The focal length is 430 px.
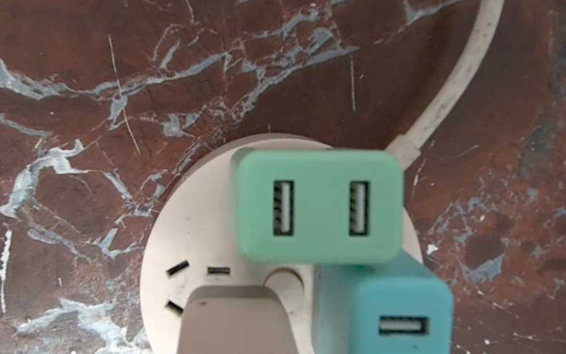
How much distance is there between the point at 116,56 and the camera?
0.162 m

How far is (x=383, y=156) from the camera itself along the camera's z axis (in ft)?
0.346

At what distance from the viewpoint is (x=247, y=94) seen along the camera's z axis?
17.2cm

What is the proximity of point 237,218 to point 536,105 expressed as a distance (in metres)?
0.149

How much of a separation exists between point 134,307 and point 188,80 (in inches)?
3.58

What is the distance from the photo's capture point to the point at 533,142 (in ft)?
0.633

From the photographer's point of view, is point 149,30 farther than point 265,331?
Yes

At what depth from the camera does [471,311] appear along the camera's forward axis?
19.8cm

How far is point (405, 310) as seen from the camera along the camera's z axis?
111 mm

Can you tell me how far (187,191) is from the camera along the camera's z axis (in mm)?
144

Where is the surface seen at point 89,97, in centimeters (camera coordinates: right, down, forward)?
(-7.8, -3.0, 16.3)

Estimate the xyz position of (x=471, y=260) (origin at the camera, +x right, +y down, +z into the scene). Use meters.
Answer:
(0.078, 0.033, 0.196)

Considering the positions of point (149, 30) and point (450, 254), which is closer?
point (149, 30)

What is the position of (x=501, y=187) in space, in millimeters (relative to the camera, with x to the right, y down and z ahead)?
(89, 4, 193)

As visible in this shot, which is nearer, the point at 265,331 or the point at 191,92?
the point at 265,331

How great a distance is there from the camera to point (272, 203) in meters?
0.102

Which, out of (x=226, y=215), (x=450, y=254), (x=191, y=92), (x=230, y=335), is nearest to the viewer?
(x=230, y=335)

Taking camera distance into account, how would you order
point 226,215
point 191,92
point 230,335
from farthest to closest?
point 191,92, point 226,215, point 230,335

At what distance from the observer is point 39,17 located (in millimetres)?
156

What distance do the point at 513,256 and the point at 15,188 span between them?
20.9cm

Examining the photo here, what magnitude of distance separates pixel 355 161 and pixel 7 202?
5.56 inches

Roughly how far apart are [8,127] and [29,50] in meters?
0.030

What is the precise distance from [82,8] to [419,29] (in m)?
0.134
